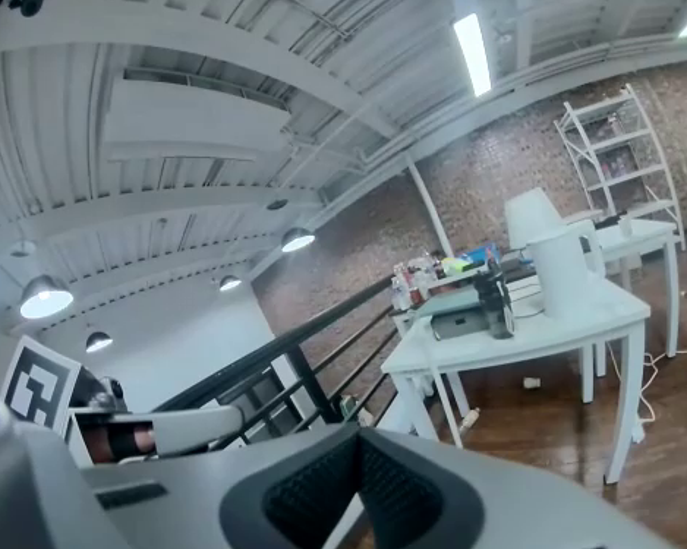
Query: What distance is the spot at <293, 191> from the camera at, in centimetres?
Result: 374.3
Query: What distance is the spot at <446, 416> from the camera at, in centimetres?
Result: 117.2
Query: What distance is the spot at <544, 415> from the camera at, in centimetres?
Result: 73.9
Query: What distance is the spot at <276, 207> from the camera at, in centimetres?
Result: 288.8
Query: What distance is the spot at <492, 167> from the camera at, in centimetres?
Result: 264.4
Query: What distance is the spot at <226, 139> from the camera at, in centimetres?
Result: 177.3
